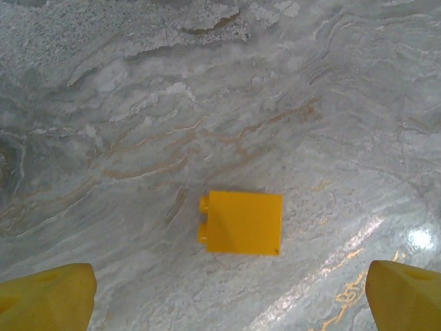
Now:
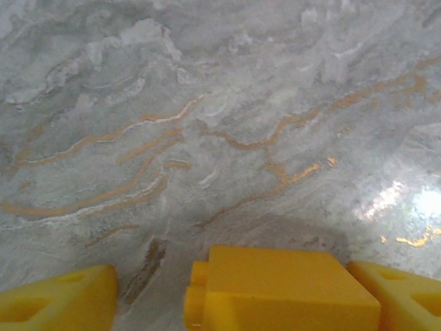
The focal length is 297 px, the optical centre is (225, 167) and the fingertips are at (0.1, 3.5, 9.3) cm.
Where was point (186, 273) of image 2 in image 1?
[197, 205]
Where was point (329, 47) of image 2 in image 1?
[266, 94]
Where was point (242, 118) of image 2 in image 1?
[225, 127]
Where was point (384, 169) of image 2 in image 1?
[296, 151]
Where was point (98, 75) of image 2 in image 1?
[155, 107]
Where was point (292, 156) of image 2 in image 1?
[250, 145]
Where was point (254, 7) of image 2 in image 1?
[230, 76]
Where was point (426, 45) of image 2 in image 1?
[312, 92]
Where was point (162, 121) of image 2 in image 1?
[186, 129]
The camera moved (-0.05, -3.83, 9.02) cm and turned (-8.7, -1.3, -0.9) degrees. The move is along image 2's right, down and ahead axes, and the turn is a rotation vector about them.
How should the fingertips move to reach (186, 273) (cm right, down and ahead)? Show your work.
In image 1: (197, 205)
Lens distortion: small
With the camera's turn undone = (197, 205) rotated by (8.7, 1.3, 0.9) degrees = (204, 159)
Disparity in y = 159 - 273 = -114 px
Pixels from centre = 159 - 167 = -8 px
Depth = (focal length * move down - pixels from centre * move ahead) / disparity = (297 * (-3.83) - (-8) * 9.02) / (-114) = (-1137.51 - (-72.16)) / (-114) = -1065.35 / (-114) = 9.3 cm
Right of the camera = (x - centre x) * depth / focal length = (186 - 225) * 9.3 / 297 = -1.2 cm
Down from the camera = (y - centre y) * depth / focal length = (273 - 167) * 9.3 / 297 = 3.3 cm
From the fingertips = (right, down, depth) - fingertips = (-1.2, 3.3, 9.3) - (0.1, 3.5, 9.3) = (-1.3, -0.2, 0.0) cm
Would closing now pinch that exact spot? yes
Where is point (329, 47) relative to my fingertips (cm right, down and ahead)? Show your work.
In image 1: (266, 94)
Lens distortion: small
With the camera's turn undone = (266, 94) rotated by (8.7, 1.3, 0.9) degrees = (277, 44)
Disparity in x = 277 - 329 = -52 px
Pixels from centre = 277 - 225 = 52 px
Depth = (focal length * move right - pixels from centre * move ahead) / disparity = (297 * (-0.05) - 52 * 9.02) / (-52) = (-14.85 - 469.04) / (-52) = -483.89 / (-52) = 9.3 cm
Right of the camera = (x - centre x) * depth / focal length = (329 - 225) * 9.3 / 297 = 3.3 cm
Down from the camera = (y - centre y) * depth / focal length = (47 - 167) * 9.3 / 297 = -3.8 cm
From the fingertips = (right, down, depth) - fingertips = (3.3, -3.8, 9.3) - (0.1, 3.5, 9.3) = (3.2, -7.3, 0.0) cm
Would closing now pinch that exact spot? no
